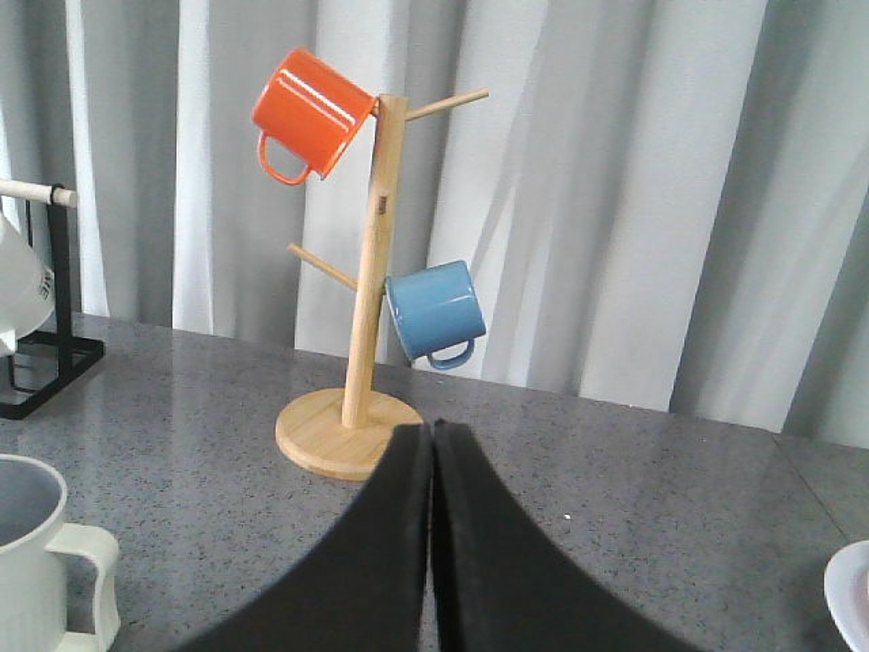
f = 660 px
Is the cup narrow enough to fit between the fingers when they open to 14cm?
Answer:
yep
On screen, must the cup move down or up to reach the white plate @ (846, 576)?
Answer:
down
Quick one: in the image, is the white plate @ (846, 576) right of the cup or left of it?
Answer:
right
